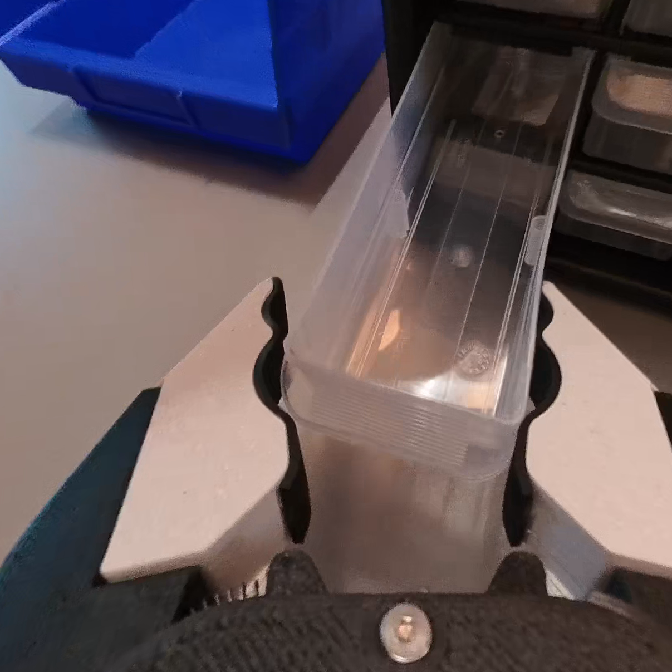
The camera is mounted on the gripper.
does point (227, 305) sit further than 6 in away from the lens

Yes.

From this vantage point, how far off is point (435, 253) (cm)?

19.4 cm.

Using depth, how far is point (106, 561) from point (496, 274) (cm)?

13.4 cm.

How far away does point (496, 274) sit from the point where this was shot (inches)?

6.0 in.

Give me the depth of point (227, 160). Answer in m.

0.296 m.

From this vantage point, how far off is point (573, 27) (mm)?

124 mm.

